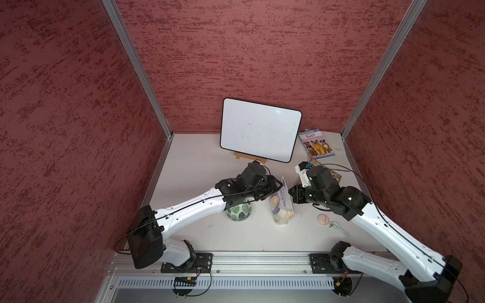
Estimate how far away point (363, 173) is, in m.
1.071
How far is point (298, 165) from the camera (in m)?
0.685
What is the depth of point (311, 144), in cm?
114.6
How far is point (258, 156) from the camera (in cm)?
104.9
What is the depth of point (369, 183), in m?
1.021
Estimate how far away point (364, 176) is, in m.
1.067
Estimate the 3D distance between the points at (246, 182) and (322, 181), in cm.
22.5
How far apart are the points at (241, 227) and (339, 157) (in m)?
0.724
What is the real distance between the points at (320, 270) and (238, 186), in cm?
50.7
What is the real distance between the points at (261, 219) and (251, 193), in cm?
31.8
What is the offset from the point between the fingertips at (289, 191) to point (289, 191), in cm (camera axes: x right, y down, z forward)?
-0.2, -0.1, -0.7
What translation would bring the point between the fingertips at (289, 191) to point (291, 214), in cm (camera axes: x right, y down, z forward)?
1.8, 10.8, 3.7
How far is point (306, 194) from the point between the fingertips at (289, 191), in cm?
12.5
